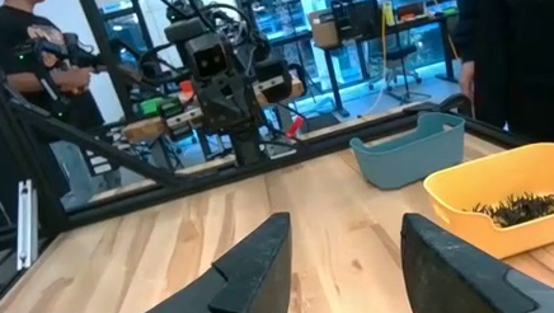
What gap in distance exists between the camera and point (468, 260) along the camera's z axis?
0.07 metres

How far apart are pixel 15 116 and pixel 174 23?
31.9 centimetres

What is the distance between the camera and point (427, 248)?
85mm

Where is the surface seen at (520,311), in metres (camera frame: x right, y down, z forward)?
(0.036, 0.023, 0.057)

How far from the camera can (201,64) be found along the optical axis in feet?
1.86

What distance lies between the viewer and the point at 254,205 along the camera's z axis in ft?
2.07

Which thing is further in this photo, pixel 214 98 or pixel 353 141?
pixel 353 141

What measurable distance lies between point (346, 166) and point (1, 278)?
538 mm

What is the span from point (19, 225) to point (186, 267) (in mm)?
349

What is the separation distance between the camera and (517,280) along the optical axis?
6.7 cm

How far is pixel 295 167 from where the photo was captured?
74.5cm

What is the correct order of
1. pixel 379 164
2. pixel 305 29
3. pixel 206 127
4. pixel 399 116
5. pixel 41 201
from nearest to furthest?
pixel 379 164 → pixel 206 127 → pixel 41 201 → pixel 399 116 → pixel 305 29

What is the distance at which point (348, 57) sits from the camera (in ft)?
11.33

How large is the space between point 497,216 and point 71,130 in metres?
0.67

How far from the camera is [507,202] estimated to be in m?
0.42

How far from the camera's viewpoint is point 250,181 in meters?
0.74

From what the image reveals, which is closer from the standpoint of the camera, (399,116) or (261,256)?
(261,256)

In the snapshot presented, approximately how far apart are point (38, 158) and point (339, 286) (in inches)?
23.11

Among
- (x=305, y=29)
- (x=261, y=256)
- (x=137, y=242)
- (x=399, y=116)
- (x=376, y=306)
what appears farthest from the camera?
(x=305, y=29)

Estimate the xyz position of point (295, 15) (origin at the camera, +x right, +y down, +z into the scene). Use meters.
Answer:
(0.156, -1.129, 3.372)

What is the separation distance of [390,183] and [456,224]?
0.636 feet

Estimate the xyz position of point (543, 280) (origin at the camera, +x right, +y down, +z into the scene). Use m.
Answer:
(0.216, 0.100, 0.311)
